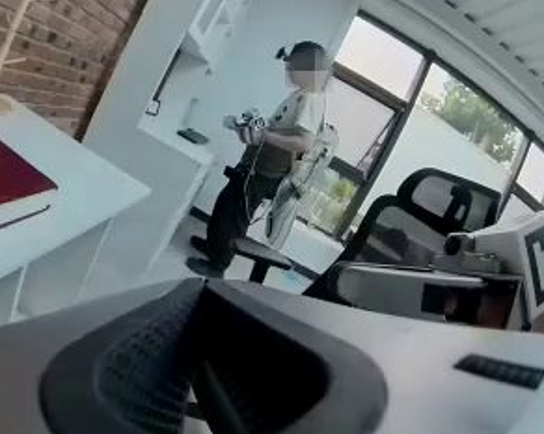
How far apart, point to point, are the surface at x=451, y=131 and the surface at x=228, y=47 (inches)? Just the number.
95.8
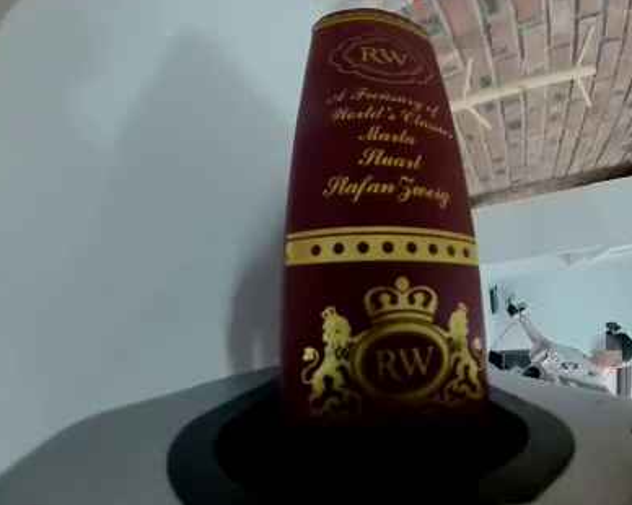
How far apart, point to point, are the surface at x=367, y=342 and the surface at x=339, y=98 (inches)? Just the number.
3.2
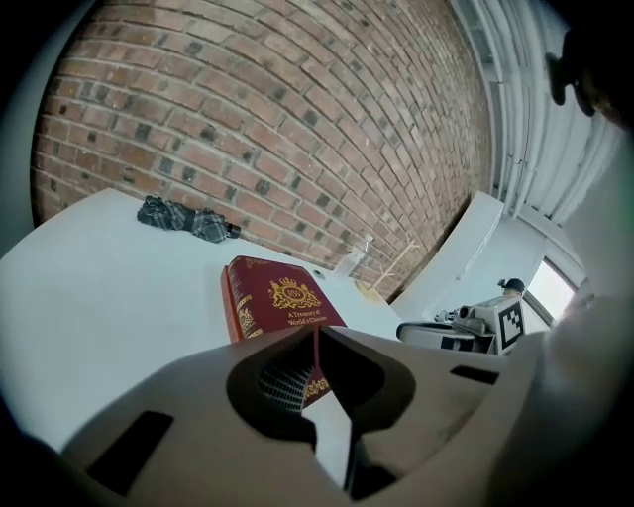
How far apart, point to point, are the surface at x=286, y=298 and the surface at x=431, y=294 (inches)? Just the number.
48.8
